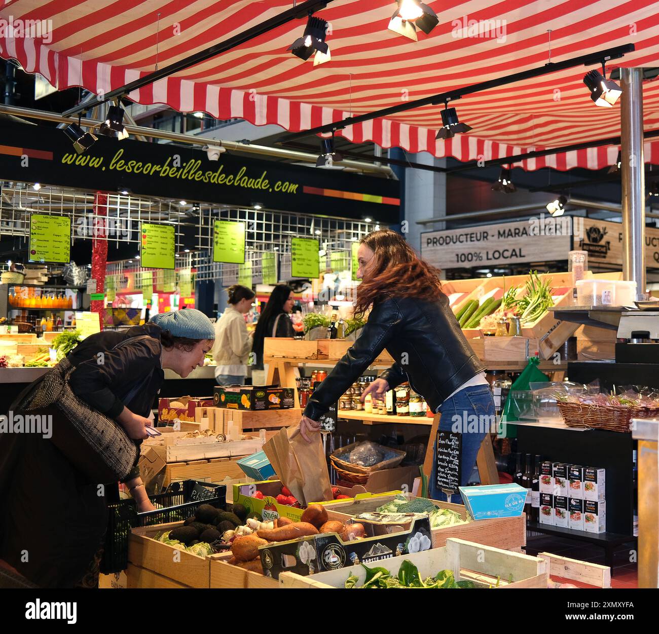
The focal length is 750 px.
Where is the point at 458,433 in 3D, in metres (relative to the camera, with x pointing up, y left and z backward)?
(-0.50, -0.56, -3.22)

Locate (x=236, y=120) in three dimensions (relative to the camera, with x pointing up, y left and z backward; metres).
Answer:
(4.38, 2.06, -16.62)

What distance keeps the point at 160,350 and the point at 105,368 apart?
0.23 m

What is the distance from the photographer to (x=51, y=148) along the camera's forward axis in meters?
7.29

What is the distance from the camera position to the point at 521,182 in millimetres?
15109

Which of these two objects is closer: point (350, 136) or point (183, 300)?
point (350, 136)

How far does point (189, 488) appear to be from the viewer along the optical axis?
345 centimetres

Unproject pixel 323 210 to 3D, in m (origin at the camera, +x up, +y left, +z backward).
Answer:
(1.31, 0.08, -9.20)

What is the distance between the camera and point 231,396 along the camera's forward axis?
5.24 m

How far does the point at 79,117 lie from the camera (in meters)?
6.74

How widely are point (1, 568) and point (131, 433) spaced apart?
60 cm

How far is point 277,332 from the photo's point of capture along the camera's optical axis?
23.8 ft

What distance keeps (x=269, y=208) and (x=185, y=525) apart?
6245 mm

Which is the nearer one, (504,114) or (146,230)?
(504,114)

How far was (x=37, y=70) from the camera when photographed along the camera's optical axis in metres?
5.54

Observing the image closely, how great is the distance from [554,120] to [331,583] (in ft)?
19.7

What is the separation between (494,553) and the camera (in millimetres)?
2359

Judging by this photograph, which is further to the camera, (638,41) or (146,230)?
(146,230)

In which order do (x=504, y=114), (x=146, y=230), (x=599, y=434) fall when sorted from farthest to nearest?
(x=146, y=230), (x=504, y=114), (x=599, y=434)

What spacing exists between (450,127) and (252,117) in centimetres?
172

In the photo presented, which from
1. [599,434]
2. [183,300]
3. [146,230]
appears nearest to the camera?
[599,434]

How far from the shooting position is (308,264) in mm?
9609

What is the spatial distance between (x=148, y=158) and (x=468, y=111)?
3364 millimetres
